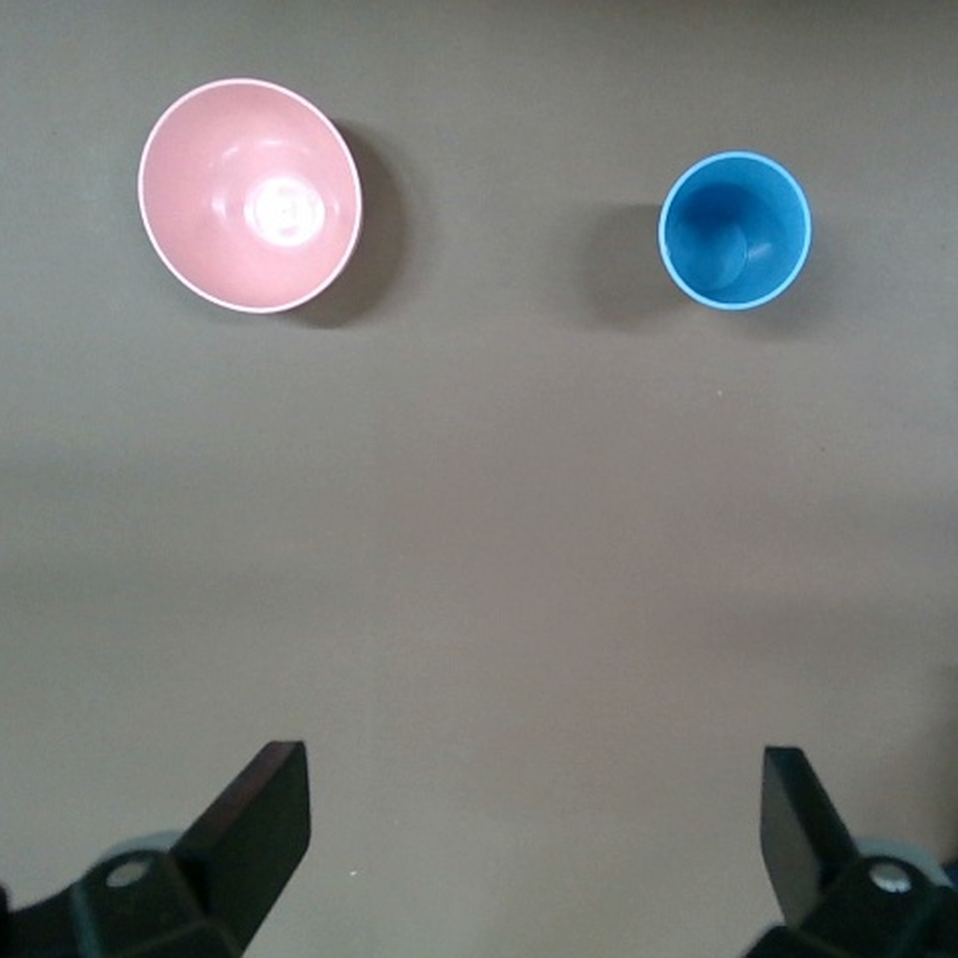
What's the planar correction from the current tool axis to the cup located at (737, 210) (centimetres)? 10.6 centimeters right, 19.4 centimeters up
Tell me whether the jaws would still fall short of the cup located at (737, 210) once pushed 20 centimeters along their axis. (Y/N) Y
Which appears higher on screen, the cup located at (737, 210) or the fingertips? the cup located at (737, 210)
